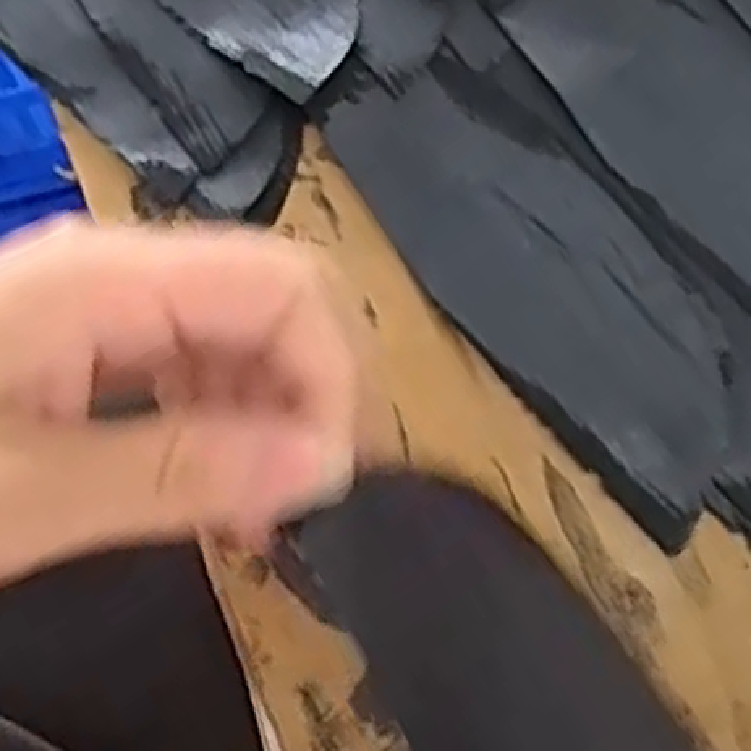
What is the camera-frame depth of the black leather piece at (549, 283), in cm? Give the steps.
Opposite edges: (348, 93), (712, 493)
Real size across the view ≈ 12.7 cm
Size in pixels = √((712 - 348)² + (493 - 93)²) = 541 px
Focal length ≈ 1160 px
Depth = focal length · real size / size in pixels = 1160 · 12.7 / 541 = 27.2 cm
